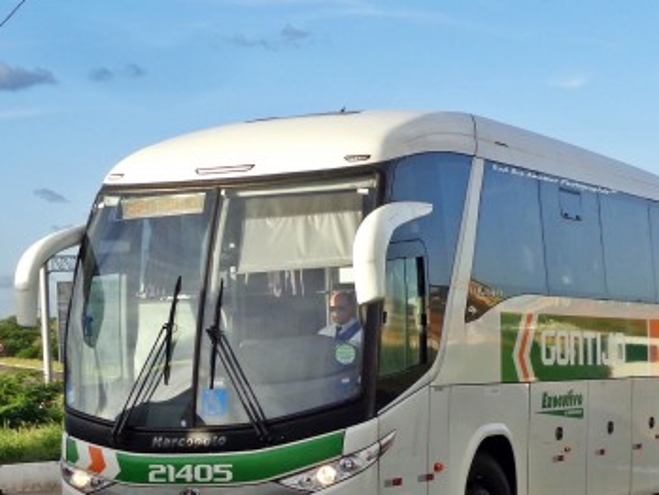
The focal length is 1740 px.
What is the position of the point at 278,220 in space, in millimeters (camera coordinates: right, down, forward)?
(-373, -200, 12754)

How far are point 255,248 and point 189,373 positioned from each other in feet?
3.39

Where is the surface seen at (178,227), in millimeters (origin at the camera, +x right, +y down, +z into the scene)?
(-1118, -147, 12929)

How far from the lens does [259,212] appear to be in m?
12.8

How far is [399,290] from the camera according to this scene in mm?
12803

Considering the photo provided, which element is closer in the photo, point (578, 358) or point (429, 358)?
point (429, 358)

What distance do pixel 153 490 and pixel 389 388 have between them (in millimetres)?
1829

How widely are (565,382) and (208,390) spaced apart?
4862 mm

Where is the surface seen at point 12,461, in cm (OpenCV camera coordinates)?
(-559, 378, 3077)

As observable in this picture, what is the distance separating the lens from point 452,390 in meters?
13.5

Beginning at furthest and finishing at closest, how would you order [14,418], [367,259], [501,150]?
[14,418]
[501,150]
[367,259]

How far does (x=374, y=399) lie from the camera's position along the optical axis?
12.3 m

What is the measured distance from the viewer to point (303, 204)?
12785 mm

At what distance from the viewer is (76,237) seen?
45.3 ft

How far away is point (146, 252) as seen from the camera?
13.0 m

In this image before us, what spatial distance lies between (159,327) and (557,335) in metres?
4.74

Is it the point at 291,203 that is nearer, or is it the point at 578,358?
the point at 291,203

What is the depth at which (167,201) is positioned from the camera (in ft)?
43.0

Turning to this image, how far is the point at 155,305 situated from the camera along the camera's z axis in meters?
12.7

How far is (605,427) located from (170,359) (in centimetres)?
611

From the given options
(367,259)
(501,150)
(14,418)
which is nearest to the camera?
(367,259)

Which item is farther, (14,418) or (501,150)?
(14,418)

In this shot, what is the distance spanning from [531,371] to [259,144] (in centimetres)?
355
